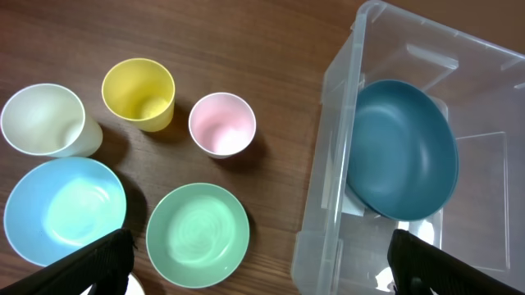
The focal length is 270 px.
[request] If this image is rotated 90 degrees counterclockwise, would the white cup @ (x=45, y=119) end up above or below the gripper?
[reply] below
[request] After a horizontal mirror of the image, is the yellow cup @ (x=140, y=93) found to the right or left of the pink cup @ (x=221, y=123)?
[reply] right
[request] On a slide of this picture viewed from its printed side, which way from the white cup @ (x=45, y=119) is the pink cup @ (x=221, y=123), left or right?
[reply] right
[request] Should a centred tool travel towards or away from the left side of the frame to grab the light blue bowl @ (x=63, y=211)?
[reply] towards
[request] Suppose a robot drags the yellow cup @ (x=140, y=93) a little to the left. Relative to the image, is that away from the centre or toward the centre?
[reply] away from the centre
